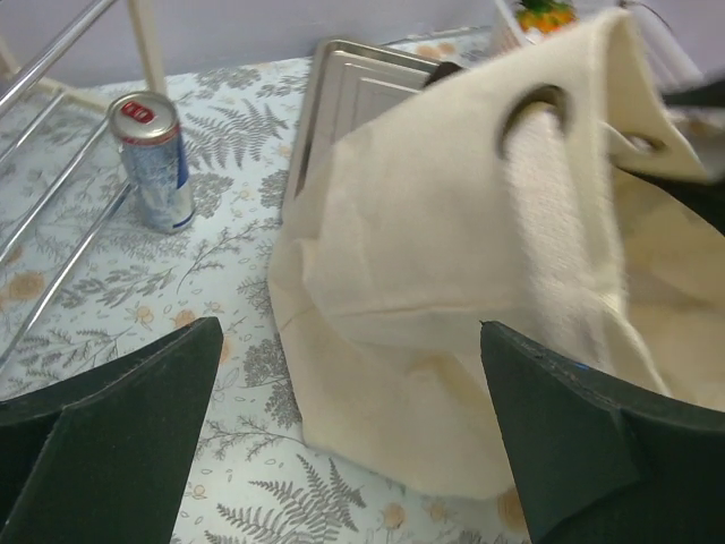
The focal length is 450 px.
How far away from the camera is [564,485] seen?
90mm

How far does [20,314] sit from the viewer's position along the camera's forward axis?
38.3 cm

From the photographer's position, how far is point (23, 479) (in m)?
0.062

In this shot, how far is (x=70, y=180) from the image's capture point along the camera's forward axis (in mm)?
451

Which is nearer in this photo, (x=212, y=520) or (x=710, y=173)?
(x=710, y=173)

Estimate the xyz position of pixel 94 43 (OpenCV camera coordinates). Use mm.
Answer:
(-288, -258, 488)

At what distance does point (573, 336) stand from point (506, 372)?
52 millimetres

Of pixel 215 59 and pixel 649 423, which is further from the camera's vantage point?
pixel 215 59

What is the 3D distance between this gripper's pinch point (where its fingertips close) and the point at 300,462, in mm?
269

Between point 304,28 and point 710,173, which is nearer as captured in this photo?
point 710,173

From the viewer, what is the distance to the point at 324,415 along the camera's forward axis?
389 mm

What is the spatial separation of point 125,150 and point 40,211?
157 mm

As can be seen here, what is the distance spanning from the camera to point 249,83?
0.564 m

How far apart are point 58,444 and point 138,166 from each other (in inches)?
13.08

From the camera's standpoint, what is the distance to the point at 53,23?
17.86 inches

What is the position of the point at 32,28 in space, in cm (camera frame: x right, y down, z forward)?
(-32.7, -25.2, 44.8)

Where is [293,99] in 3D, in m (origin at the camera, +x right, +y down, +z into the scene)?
(-0.076, -0.226, 0.566)

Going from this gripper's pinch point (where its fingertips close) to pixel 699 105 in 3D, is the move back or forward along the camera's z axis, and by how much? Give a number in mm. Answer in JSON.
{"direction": "forward", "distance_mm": 70}

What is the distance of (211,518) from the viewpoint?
13.51 inches

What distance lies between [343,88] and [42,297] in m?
0.427

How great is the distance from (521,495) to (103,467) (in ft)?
0.320

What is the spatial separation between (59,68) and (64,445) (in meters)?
0.569

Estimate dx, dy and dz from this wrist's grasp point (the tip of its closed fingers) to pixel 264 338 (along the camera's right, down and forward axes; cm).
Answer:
(-8.2, 4.0, 26.8)

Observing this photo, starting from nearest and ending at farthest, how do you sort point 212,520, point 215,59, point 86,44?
point 212,520 → point 86,44 → point 215,59

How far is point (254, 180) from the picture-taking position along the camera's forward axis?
19.56 inches

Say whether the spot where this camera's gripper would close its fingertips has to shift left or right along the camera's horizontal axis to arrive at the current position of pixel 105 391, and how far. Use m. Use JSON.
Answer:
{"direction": "left", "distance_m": 0.046}

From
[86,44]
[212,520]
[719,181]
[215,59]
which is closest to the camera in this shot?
[719,181]
